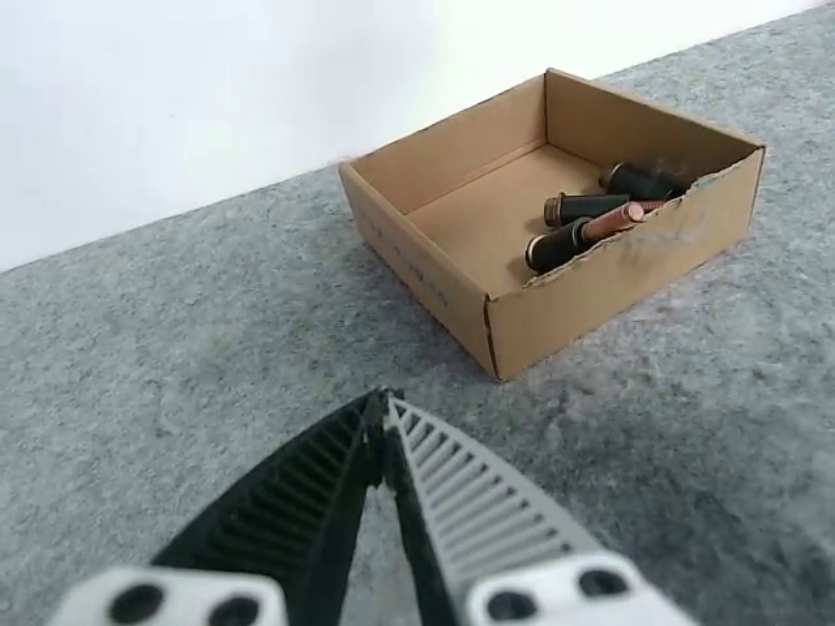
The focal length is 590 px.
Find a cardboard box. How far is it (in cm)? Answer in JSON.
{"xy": [448, 198], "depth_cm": 37.1}
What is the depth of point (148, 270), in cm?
39.1
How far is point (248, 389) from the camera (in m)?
0.289
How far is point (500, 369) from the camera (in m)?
0.251
